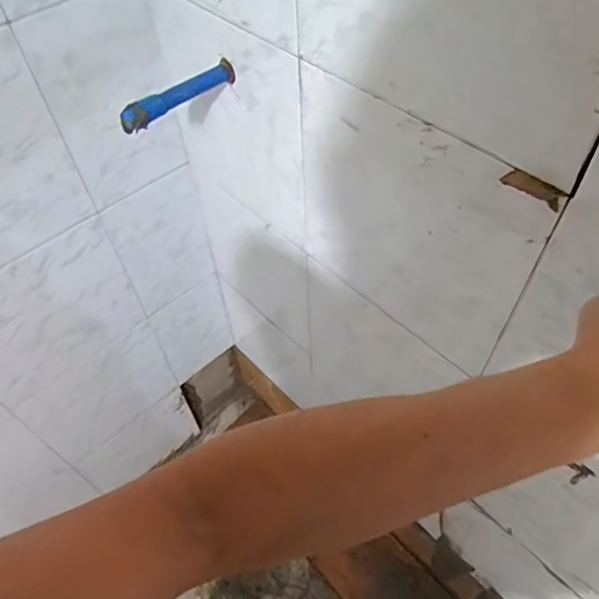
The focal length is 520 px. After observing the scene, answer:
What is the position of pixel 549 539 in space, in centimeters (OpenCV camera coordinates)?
(36.3, 34.8, 75.1)

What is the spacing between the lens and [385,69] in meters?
0.46

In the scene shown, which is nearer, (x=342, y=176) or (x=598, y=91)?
(x=598, y=91)

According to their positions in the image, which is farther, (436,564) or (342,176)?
(436,564)

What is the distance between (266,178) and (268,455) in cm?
54.0

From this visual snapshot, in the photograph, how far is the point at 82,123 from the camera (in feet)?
2.53

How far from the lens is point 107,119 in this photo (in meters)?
0.79

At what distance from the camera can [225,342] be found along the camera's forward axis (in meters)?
1.38

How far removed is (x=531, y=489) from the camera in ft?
2.40

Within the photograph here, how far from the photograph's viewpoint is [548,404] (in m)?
0.29

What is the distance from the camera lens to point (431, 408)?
0.993ft

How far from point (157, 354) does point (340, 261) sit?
0.66 metres

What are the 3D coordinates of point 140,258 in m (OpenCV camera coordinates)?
(-0.311, -0.079, 1.011)

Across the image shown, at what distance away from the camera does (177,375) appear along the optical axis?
4.348 ft

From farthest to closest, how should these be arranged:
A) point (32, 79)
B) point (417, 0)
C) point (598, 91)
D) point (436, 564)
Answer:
point (436, 564)
point (32, 79)
point (417, 0)
point (598, 91)

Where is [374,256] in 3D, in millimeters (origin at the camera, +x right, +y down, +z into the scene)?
(95, -55, 660)

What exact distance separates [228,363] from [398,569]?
2.239 feet

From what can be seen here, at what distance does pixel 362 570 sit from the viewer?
1.30m

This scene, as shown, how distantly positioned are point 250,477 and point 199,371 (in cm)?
114.6

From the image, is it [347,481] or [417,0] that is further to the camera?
[417,0]

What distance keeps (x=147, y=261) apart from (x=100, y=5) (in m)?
0.46

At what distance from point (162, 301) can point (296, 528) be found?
2.922 feet

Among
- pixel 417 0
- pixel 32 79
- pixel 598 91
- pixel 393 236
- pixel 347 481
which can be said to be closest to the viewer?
pixel 347 481
